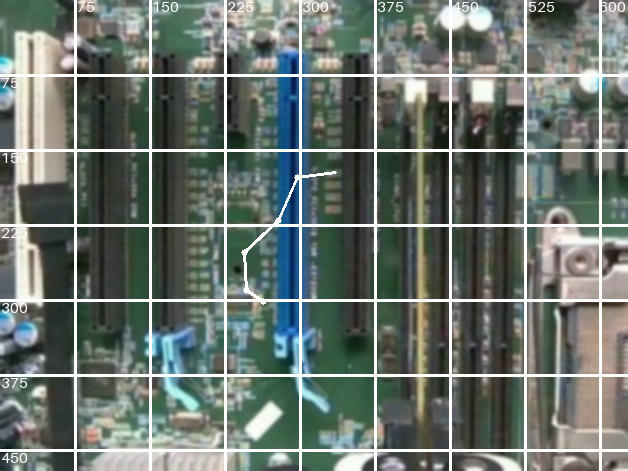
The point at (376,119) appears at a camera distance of 0.20m.
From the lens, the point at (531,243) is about 0.20m away.
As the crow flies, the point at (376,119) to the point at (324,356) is 0.08m.
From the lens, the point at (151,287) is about 0.21m away.
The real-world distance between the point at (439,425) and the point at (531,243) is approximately 0.08m.
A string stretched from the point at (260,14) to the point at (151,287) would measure 0.10m.
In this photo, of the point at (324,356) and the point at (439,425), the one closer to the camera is the point at (439,425).
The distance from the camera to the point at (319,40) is 0.20m.
